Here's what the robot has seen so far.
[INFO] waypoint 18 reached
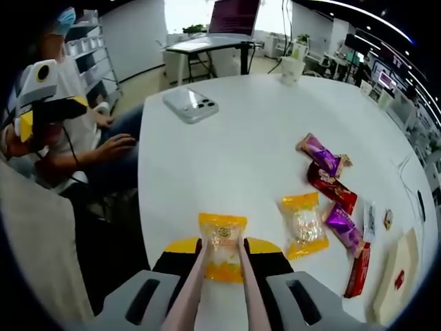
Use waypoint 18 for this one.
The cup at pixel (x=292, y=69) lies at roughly 304 millimetres from the camera.
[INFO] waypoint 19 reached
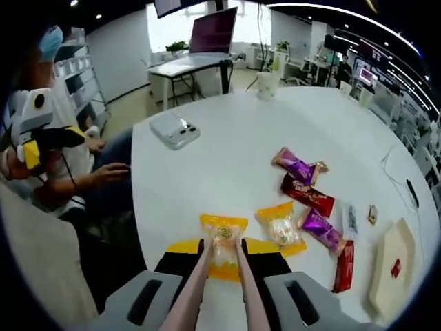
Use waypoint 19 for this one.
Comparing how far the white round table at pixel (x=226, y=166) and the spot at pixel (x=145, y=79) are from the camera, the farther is the spot at pixel (x=145, y=79).
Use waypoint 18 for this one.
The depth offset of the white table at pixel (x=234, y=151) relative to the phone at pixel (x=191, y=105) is -56 millimetres.
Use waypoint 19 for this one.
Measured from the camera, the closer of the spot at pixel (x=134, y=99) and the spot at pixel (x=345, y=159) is the spot at pixel (x=345, y=159).
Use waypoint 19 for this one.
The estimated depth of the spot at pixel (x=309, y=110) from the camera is 374 millimetres.
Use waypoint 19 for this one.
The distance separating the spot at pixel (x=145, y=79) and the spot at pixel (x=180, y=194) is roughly 4427 millimetres.
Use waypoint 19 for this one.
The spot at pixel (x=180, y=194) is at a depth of 214 millimetres.
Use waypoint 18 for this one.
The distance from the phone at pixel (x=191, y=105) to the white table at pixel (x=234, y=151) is 141 millimetres.
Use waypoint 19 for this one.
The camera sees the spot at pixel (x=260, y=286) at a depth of 51 millimetres.
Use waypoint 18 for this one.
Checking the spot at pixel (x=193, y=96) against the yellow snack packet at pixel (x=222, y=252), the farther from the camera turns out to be the spot at pixel (x=193, y=96).
